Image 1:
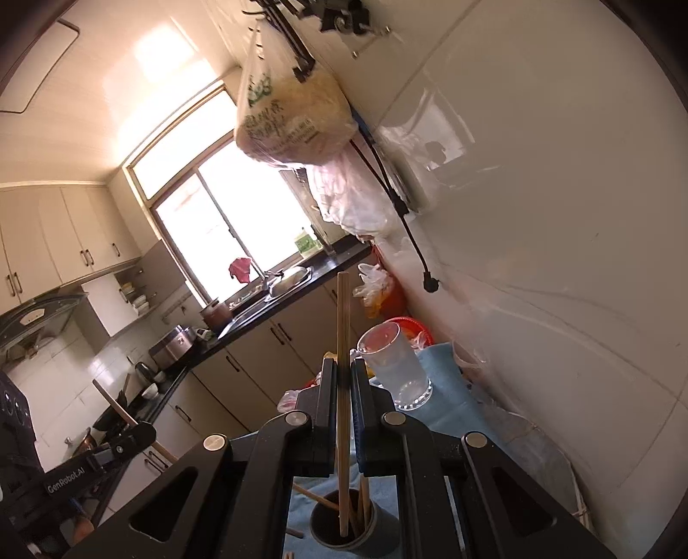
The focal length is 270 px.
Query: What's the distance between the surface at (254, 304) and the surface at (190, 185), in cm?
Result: approximately 116 cm
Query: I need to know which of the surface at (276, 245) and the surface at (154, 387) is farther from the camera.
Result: the surface at (276, 245)
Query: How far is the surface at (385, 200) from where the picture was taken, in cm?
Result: approximately 55 cm
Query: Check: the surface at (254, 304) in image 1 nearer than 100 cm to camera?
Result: nope
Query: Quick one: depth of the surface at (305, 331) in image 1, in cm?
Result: approximately 153 cm
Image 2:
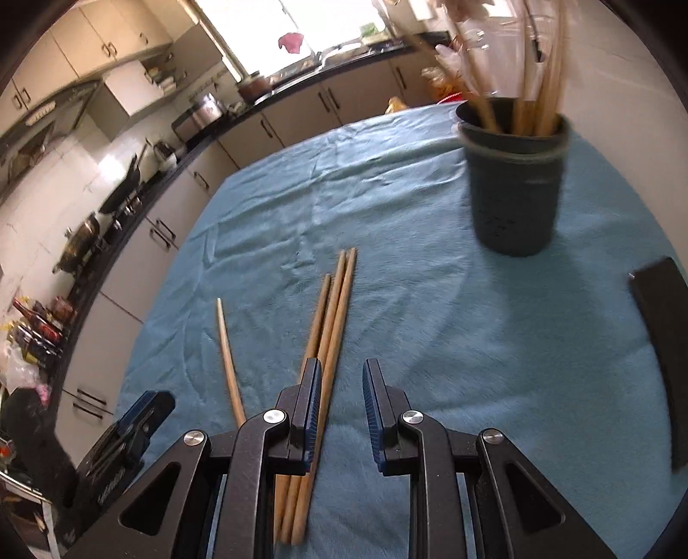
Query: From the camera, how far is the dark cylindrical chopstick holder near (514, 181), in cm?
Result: approximately 12 cm
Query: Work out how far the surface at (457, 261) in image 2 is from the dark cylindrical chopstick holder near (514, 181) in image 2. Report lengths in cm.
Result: approximately 8 cm
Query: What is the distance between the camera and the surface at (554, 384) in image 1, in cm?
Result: approximately 27 cm
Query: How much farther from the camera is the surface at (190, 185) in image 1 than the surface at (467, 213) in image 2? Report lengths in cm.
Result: 159 cm
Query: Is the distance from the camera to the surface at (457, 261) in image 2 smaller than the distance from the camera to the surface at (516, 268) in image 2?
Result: nope
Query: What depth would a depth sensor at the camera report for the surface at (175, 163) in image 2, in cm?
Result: approximately 117 cm
